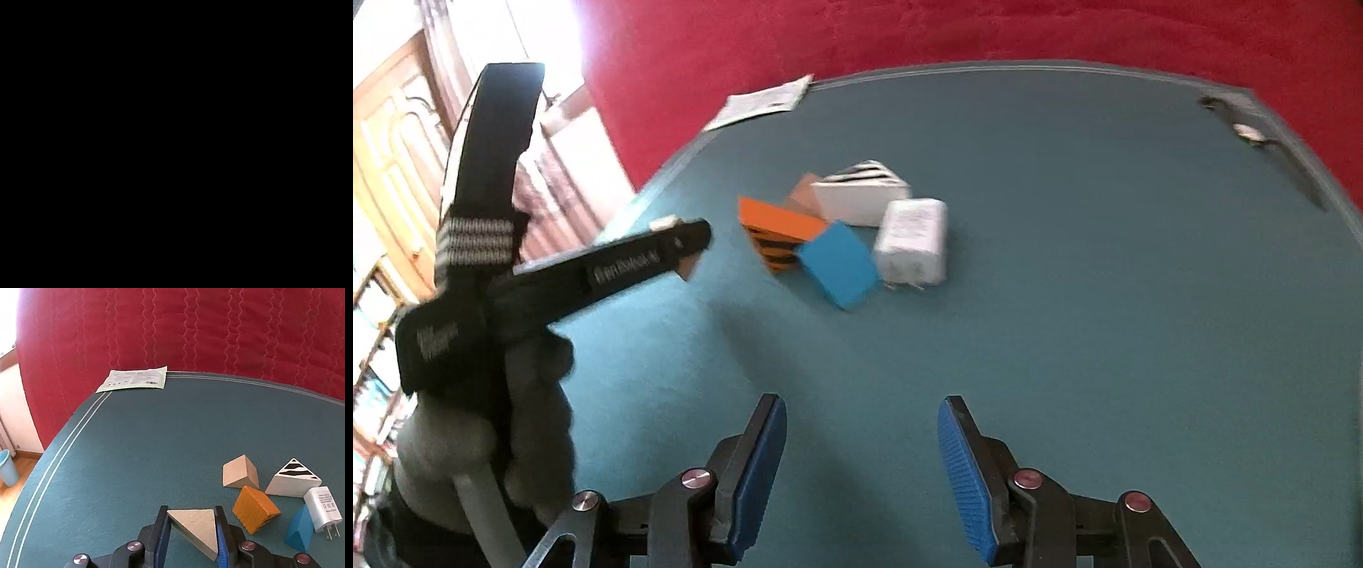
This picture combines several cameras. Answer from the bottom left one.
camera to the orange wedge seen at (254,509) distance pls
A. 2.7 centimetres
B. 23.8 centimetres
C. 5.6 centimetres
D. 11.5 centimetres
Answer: D
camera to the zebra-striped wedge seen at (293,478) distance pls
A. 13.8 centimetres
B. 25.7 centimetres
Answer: A
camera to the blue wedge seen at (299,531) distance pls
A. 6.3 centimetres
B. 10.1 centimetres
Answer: B
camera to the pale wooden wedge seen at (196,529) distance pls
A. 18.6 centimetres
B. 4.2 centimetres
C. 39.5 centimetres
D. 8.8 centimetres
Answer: D
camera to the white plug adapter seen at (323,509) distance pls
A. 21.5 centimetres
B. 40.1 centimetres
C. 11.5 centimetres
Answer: C
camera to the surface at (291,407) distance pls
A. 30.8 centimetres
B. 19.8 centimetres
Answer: A
